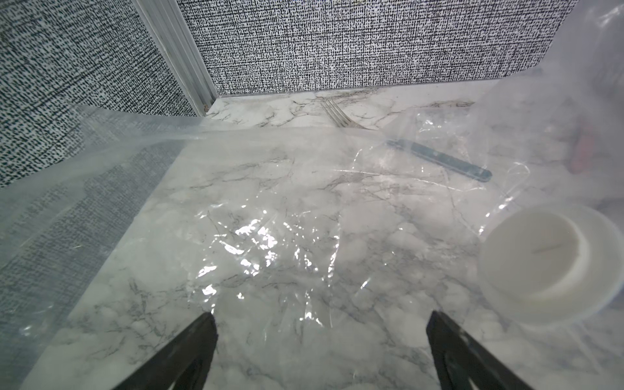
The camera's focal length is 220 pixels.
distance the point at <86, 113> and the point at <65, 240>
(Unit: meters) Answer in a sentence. Going straight from the point at <86, 113> to the point at <65, 240> covers 0.135 metres.
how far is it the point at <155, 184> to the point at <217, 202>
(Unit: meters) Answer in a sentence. Taking depth into account, the point at <155, 184> and the point at <217, 202> are 0.094 metres apart.
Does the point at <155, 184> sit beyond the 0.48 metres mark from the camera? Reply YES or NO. NO
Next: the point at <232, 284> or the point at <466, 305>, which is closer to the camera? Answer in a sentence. Of the point at <232, 284> and the point at <466, 305>, the lower depth value goes to the point at <466, 305>.
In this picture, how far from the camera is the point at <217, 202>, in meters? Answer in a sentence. From the viewpoint of this photo, the point at <217, 202> is 0.240 metres away.
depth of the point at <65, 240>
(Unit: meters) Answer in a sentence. Measured from the camera, the point at <65, 240> is 0.232 metres away.
